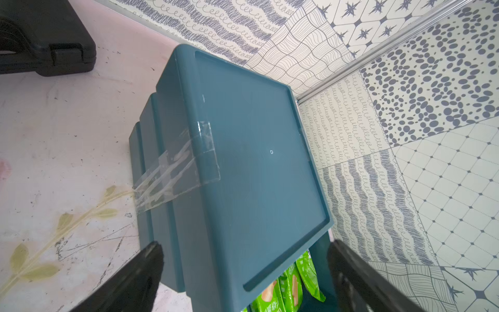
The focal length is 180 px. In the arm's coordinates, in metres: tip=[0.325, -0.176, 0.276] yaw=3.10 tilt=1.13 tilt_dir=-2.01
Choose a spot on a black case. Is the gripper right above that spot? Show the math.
Black case: pixel (44, 33)
Spot straight below the gripper: (207, 252)
Offset right in the picture ≈ -0.189 m
Offset up in the picture ≈ 0.229 m
Picture right, in the arm's axes = (cos(yaw), sin(yaw)) = (cos(3.10), sin(3.10)) = (-0.999, 0.042)
Picture up, in the arm's axes = (-sin(yaw), cos(yaw)) = (-0.042, -0.999)
Move = offset right × picture right + offset up × picture up = -0.189 × (-0.999, 0.042) + 0.229 × (-0.042, -0.999) = (0.179, -0.237) m
Goal = tip + move = (0.325, -0.176) + (0.179, -0.237) = (0.504, -0.413) m
Distance to move = √(0.179² + (-0.237)²) = 0.297 m
Lined up (within 0.02 m)? 0.297 ≥ 0.02, so no
